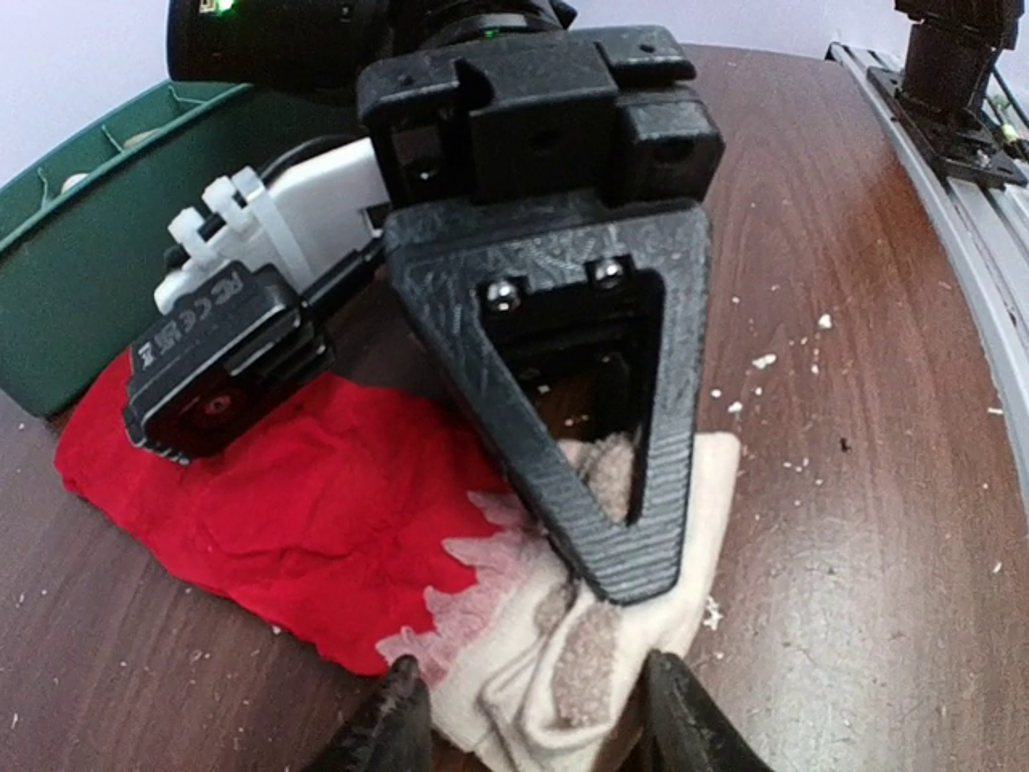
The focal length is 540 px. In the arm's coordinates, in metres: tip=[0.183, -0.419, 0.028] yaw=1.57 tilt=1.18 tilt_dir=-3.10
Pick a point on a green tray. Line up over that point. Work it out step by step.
Green tray: pixel (84, 248)
Where the gripper would land: (534, 677)
Gap right in the picture ≈ -0.180 m
Gap up in the picture ≈ 0.132 m
Picture right, in the arm's axes = (cos(yaw), sin(yaw)) = (cos(1.57), sin(1.57)) = (0.001, 1.000)
Picture up, in the arm's axes = (-sin(yaw), cos(yaw)) = (-1.000, 0.001)
Move = gap right · picture right + gap up · picture up = -0.180 · (0.001, 1.000) + 0.132 · (-1.000, 0.001) = (-0.132, -0.180) m
Target = tip + move = (0.183, -0.419) + (-0.132, -0.180) = (0.051, -0.599) m
Length of the move = √((-0.132)² + (-0.180)²) = 0.223 m
Lined up already (within 0.02 m)? 0.223 ≥ 0.02, so no
